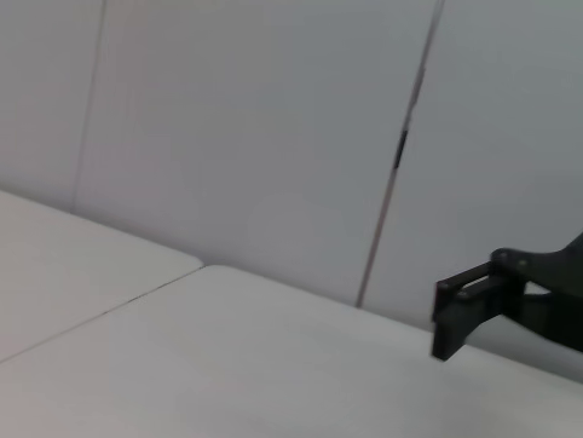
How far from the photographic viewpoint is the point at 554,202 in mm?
757

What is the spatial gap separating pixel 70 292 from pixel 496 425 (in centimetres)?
40.1

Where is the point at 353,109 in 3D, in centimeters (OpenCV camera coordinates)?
(6.8, -12.0, 80.8)

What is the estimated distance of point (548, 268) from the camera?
0.391 metres

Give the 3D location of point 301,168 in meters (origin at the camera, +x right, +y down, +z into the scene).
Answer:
(0.012, -0.057, 0.838)

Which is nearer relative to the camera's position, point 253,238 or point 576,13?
point 576,13

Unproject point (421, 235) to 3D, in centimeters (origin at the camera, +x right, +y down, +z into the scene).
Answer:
(14.2, 1.8, 80.4)

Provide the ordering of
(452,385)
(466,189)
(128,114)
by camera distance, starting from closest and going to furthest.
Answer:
(452,385), (466,189), (128,114)

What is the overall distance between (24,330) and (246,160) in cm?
34.6

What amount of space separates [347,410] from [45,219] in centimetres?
48.6

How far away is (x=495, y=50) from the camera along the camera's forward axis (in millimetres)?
754

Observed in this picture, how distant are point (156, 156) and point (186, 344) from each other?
325mm

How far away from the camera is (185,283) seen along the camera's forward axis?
0.785m

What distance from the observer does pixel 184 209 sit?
0.896 m

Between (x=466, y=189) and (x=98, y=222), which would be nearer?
(x=466, y=189)

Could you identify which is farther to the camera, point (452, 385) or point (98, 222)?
point (98, 222)

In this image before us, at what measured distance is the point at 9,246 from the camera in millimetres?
779

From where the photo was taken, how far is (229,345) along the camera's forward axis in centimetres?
65.7

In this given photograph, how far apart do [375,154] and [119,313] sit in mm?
324

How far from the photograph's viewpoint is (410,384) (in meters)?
0.664

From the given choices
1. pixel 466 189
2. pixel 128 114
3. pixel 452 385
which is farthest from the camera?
pixel 128 114

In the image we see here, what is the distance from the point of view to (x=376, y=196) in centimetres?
81.4

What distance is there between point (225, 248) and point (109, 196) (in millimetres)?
169
